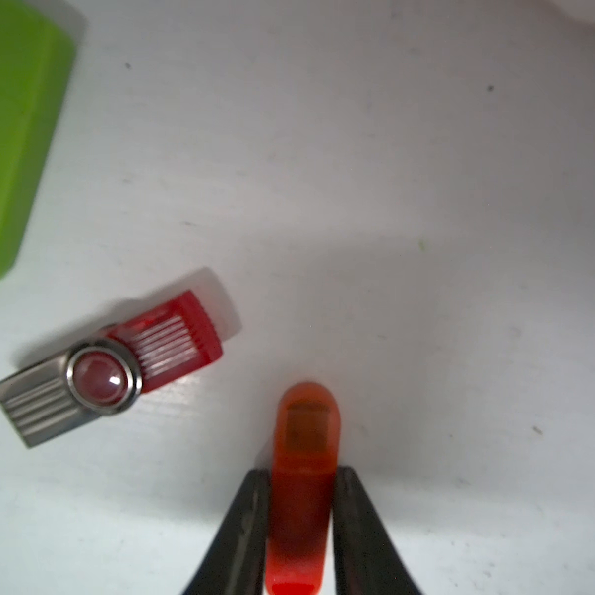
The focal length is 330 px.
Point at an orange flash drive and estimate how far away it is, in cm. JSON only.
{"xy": [309, 418], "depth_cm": 8.5}
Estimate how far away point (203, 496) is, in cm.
9.6
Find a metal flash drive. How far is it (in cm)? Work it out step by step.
Pixel: (88, 383)
Endpoints: (11, 422), (210, 320)
Size in the image = √((210 - 11)² + (422 - 320)²) = 224 px
Real size ≈ 5.4 cm
Distance = focal length × real size / size in the image = 330 × 5.4 / 224 = 8.0 cm
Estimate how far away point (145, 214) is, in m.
0.08
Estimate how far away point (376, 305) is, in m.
0.09
